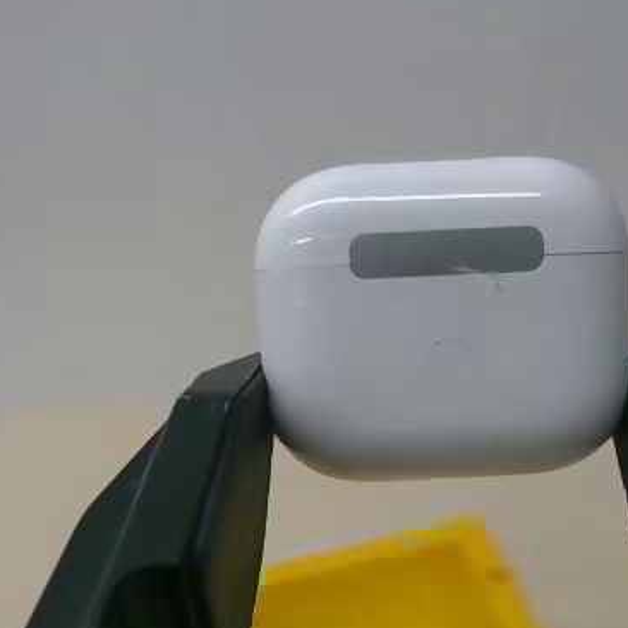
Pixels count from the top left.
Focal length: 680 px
Q: Width across the white case, please. Tell me briefly.
A: roughly 1.9 inches
